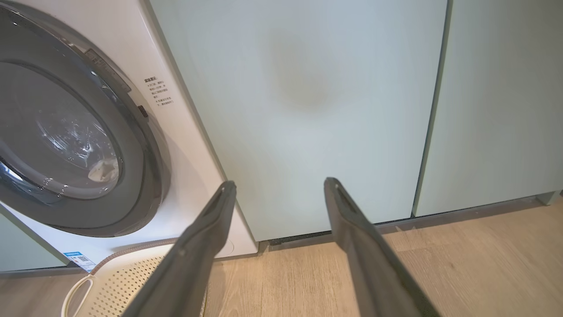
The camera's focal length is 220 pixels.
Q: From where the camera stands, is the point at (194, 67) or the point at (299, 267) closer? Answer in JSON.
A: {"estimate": "point at (194, 67)"}
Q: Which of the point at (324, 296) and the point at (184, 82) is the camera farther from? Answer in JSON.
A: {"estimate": "point at (324, 296)"}
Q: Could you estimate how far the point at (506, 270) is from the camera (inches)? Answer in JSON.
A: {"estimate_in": 18.7}
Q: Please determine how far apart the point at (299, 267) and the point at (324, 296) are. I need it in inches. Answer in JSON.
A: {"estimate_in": 3.9}
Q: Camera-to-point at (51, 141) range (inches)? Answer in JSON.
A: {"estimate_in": 17.3}
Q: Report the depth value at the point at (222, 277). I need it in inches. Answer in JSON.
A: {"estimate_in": 23.8}
